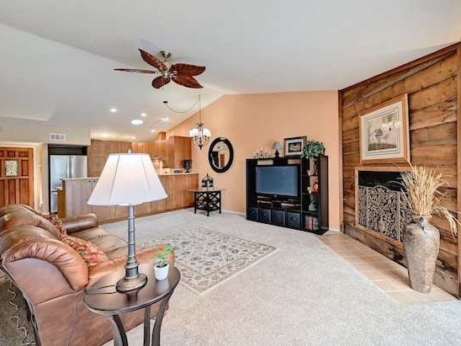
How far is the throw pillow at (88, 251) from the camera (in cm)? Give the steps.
Endpoints: (68, 235), (97, 265)
True size ~ 32.0 cm
Size in the image = sqrt((97 - 68)**2 + (265 - 235)**2) = 42 px
Focal length ~ 230 px
Depth = focal length * true size / size in the image = 230 * 32.0 / 42 = 175.2 cm
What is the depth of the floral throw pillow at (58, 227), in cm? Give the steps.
Endpoints: (43, 214), (64, 240)
True size ~ 36.6 cm
Size in the image = sqrt((64 - 43)**2 + (240 - 214)**2) = 33 px
Depth = focal length * true size / size in the image = 230 * 36.6 / 33 = 255.1 cm
